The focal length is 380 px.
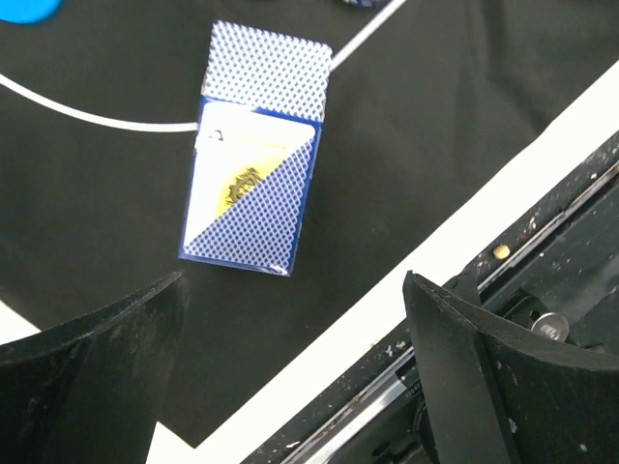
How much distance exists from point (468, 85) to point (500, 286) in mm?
140

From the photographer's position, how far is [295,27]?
0.216 m

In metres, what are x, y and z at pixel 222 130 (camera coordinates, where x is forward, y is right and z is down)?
(0.203, -0.048, -0.057)

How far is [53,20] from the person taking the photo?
200 mm

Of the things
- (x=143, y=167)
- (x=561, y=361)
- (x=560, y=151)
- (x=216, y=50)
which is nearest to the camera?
(x=561, y=361)

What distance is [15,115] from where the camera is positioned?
0.680 ft

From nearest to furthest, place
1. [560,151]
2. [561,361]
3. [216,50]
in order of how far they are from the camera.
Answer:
[561,361]
[216,50]
[560,151]

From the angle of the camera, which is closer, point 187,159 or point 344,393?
point 187,159

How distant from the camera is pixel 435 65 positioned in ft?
0.753

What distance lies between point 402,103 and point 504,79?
6.8 cm

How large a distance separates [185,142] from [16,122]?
91 millimetres

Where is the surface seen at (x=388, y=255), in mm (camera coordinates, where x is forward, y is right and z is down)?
(251, 51, 13)

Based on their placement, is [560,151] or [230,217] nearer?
[230,217]

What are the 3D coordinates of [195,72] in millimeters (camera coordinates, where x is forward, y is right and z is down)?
(214, -66, -94)

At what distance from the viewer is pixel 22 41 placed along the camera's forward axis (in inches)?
7.89

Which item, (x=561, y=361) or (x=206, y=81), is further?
(x=206, y=81)

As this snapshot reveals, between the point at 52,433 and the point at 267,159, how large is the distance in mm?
160

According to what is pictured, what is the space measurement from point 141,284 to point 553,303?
11.24 inches

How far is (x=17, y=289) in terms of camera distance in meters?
0.226

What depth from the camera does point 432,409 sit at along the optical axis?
12.3cm

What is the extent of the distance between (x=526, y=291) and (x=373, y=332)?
4.53 inches

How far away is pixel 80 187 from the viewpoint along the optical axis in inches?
8.61

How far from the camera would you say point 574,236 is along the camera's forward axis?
26.7 cm
